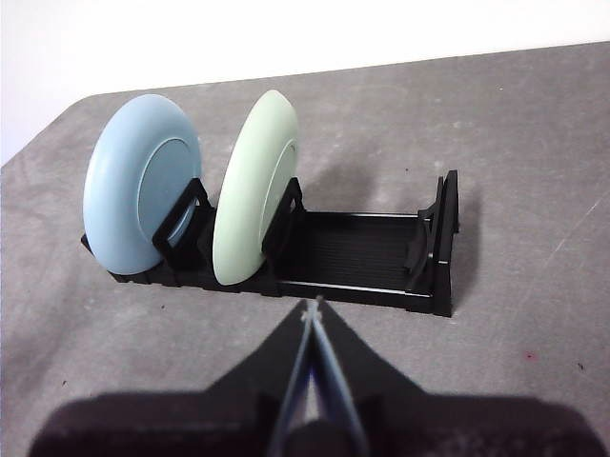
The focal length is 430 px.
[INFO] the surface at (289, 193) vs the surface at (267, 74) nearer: surface at (289, 193)
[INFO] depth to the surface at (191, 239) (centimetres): 52
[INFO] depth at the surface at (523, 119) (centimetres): 56
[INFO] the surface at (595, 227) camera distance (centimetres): 43
